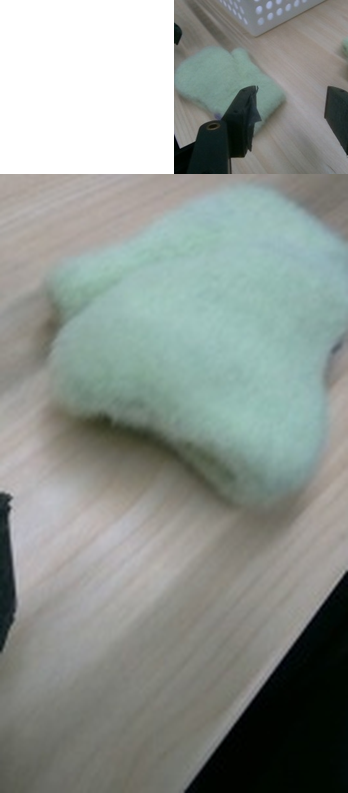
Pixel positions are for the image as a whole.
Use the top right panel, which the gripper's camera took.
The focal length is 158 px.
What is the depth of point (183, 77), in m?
0.159
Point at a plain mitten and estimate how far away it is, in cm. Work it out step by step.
Pixel: (225, 81)
Opposite edges: (209, 110), (251, 60)
Span in the image = √((251 - 209)² + (110 - 60)²) = 65 px
Physical span ≈ 6.6 cm
Depth = focal length · physical span / span in the image = 158 · 6.6 / 65 = 16.0 cm
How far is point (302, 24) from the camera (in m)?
0.226
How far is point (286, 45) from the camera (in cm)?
20.6
